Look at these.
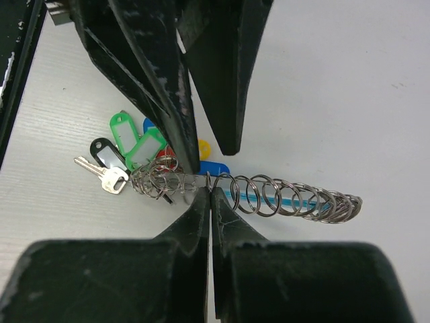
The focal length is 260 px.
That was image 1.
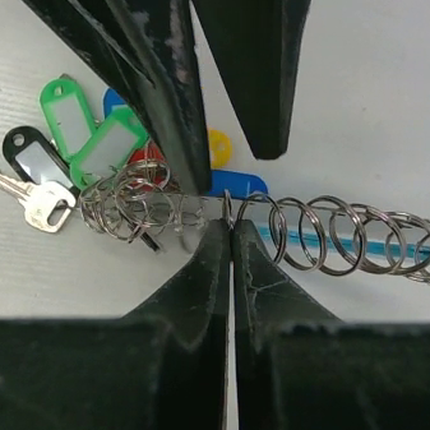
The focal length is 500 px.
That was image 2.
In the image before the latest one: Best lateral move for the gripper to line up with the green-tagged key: left.
